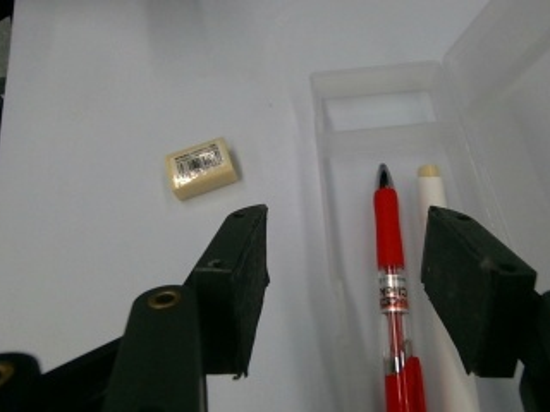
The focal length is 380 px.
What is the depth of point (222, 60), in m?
0.241
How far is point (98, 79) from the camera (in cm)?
24.0
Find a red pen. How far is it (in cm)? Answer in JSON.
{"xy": [404, 395], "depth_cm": 13.8}
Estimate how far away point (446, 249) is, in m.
0.087
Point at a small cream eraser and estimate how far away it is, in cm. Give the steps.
Position in the image: (198, 167)
Endpoints: (169, 179), (230, 159)
Size in the image = √((230 - 169)² + (179 - 159)²) = 64 px
Real size ≈ 3.2 cm
Depth = focal length × real size / size in the image = 380 × 3.2 / 64 = 19.0 cm
